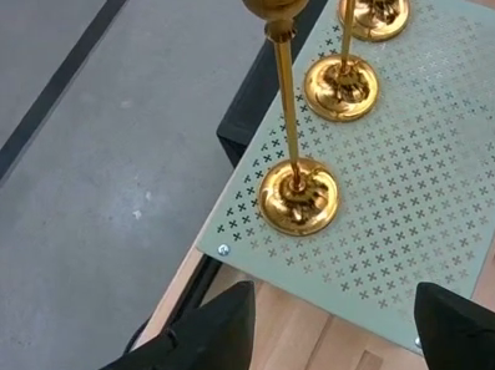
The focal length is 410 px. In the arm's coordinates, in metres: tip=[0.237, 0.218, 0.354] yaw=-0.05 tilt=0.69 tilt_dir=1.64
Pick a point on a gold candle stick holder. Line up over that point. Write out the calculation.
Gold candle stick holder: at (298, 193)
Where the gripper would land: (341, 351)
Gap right in the image ~ -0.030 m
Gap up in the image ~ 0.115 m
Image right, in the arm's axes = (cos(yaw), sin(yaw)) = (cos(-0.05), sin(-0.05)) = (0.999, -0.050)
Image up, in the arm's axes = (-sin(yaw), cos(yaw)) = (0.050, 0.999)
Move = gap right * image right + gap up * image up = -0.030 * (0.999, -0.050) + 0.115 * (0.050, 0.999) = (-0.024, 0.116) m
Target = tip + move = (0.237, 0.218) + (-0.024, 0.116) = (0.213, 0.334) m
Length of the move = sqrt((-0.024)**2 + 0.116**2) = 0.118 m
Lined up already (within 0.02 m)? 0.118 >= 0.02, so no
